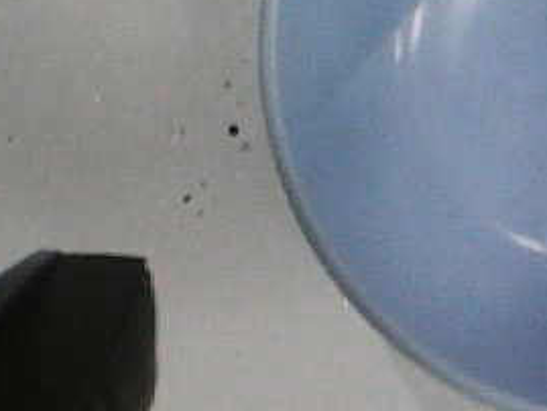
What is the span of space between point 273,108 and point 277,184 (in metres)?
0.059

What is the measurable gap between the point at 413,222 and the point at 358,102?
0.029 m

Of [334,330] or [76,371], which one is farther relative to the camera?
[334,330]

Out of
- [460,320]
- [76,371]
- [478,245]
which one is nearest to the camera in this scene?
[76,371]

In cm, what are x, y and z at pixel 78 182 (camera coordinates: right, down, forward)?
(-4.6, -0.6, 24.8)

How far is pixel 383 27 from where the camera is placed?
225mm

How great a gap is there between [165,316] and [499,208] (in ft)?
0.274

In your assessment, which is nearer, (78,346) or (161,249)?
(78,346)

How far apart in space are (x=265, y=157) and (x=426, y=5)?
0.053m

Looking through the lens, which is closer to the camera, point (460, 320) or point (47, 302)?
point (47, 302)

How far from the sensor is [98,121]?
247mm

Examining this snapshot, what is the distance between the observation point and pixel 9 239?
252 millimetres

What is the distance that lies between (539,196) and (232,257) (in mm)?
75

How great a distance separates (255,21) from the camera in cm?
23.9

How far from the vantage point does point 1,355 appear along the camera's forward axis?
0.098 m

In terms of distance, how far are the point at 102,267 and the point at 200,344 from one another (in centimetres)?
13.7

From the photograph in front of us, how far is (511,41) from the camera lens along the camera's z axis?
0.229m

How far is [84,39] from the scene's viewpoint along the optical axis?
24.6 cm

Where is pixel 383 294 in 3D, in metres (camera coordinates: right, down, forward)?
(0.021, 0.017, 0.189)

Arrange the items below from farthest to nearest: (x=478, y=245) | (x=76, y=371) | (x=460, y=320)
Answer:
(x=478, y=245) > (x=460, y=320) > (x=76, y=371)

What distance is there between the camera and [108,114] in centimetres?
24.6

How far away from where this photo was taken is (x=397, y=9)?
8.90 inches

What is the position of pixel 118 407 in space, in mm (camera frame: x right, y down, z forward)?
(-15, 19, 103)
